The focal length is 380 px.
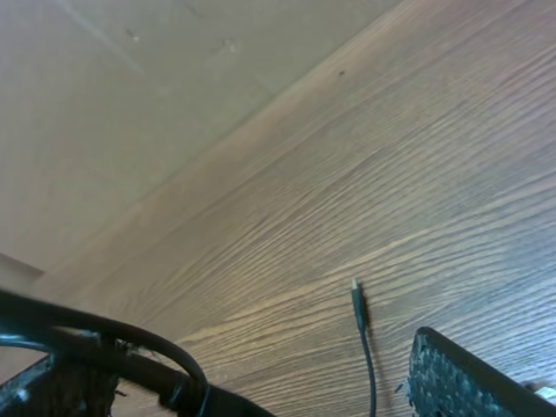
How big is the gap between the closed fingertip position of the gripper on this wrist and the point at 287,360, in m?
0.295

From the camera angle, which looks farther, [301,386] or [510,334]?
[301,386]

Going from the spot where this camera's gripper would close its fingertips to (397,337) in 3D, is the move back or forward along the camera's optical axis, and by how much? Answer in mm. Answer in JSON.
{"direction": "forward", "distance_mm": 215}

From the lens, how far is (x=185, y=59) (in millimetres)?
606

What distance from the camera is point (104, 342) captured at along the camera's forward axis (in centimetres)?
8.3

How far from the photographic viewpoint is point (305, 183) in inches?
19.04

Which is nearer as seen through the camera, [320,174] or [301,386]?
[301,386]

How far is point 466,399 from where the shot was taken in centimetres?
6.9

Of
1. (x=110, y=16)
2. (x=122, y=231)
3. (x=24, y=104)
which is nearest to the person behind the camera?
(x=110, y=16)

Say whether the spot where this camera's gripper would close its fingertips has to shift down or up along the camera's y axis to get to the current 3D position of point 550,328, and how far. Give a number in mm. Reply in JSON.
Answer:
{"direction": "down", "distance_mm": 44}

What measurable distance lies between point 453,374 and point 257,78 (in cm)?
62.0

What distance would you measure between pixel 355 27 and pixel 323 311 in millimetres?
440

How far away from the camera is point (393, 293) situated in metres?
0.332

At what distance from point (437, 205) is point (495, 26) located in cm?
22.6

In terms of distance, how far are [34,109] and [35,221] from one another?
1.065ft

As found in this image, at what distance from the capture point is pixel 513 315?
0.266m

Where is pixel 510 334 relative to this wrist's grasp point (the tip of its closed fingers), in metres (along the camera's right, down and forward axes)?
(0.162, 0.052, 0.166)

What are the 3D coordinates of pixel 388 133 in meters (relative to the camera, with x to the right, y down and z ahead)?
(0.127, -0.086, 0.432)

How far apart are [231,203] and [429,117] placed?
0.301 m

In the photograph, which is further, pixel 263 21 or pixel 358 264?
pixel 263 21

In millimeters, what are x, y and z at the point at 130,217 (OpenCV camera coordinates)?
(-322, 19, 812)

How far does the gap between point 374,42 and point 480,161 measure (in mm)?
285

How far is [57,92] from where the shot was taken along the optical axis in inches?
25.00

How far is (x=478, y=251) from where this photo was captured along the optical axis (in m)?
0.302

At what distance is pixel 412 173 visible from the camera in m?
0.383

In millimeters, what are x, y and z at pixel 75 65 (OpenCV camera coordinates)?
(-330, -234, 603)

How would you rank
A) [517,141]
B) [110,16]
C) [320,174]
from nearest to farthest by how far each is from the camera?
[517,141] < [320,174] < [110,16]
